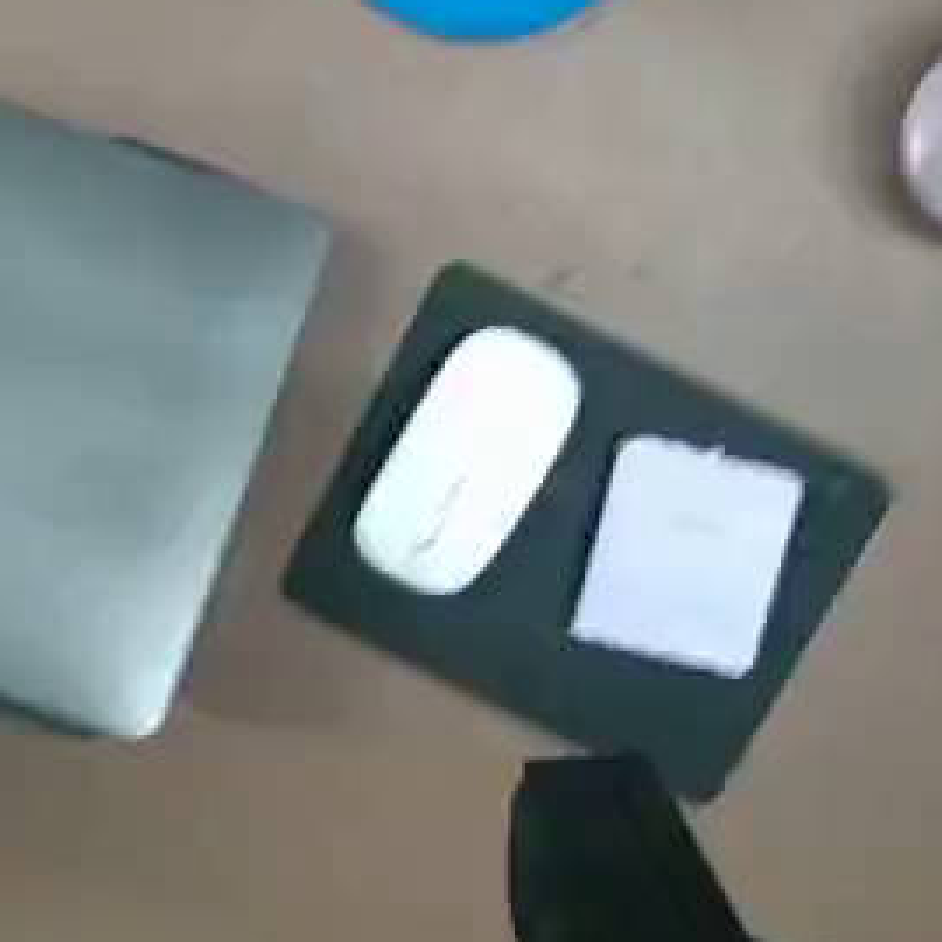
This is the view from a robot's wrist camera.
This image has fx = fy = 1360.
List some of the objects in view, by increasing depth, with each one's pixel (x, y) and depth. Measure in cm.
1. white computer mouse: [499, 411], 53.6 cm
2. white sticky note pad: [691, 544], 55.1 cm
3. black mouse pad: [506, 642], 57.2 cm

